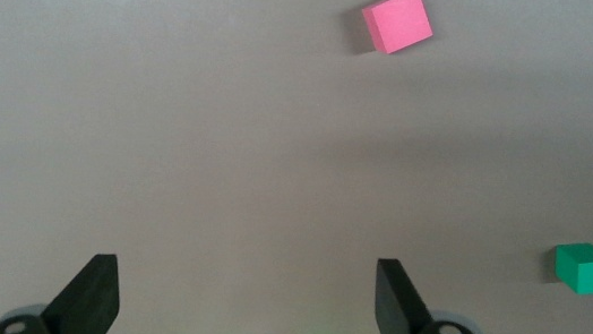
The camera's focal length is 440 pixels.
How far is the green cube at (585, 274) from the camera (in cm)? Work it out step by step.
Real span ≈ 7.0 cm
Opposite edges: (585, 243), (585, 293)
Span in the image = 293 - 243 = 50 px
Depth = focal length · real span / span in the image = 440 · 7.0 / 50 = 61.6 cm
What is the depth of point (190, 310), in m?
0.683
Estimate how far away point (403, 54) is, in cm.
59.1
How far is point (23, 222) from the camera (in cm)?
65.1
